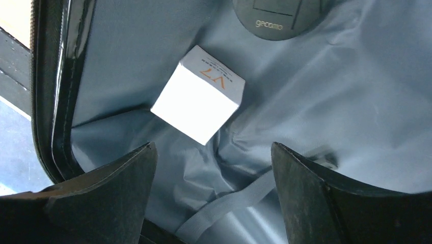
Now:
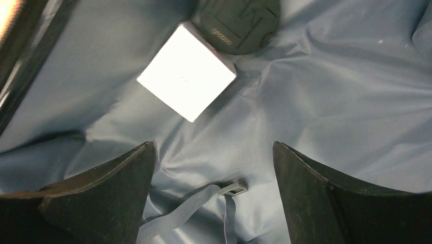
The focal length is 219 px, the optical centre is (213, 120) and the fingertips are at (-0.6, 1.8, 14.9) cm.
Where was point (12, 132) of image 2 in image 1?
[82, 109]
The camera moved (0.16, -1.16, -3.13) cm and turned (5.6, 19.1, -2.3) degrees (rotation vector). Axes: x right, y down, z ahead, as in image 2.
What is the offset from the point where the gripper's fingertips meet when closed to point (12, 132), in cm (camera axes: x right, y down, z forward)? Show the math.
Same point in image 1: (82, 109)
Lens distortion: small
With the camera's turn undone = (82, 109) rotated by (-5.6, -19.1, 2.3) degrees = (-47, 122)
Parallax in x = -47 − 12 = -59 px
Pixels from centre = -47 − 213 = -260 px
Depth = (focal length × move right − pixels from centre × move ahead) ÷ parallax = (219 × 0.16 − (-260) × (-3.13)) ÷ (-59) = (35.04 − 813.8) ÷ (-59) = -778.76 ÷ (-59) = 13.2 cm
Right of the camera ≈ -12.3 cm
Down from the camera ≈ 0.7 cm
From the fingertips = (right, down, depth) − fingertips = (-12.3, 0.7, 13.2) − (-0.6, 1.8, 14.9) = (-11.7, -1.1, -1.7) cm
Between the fingers? no
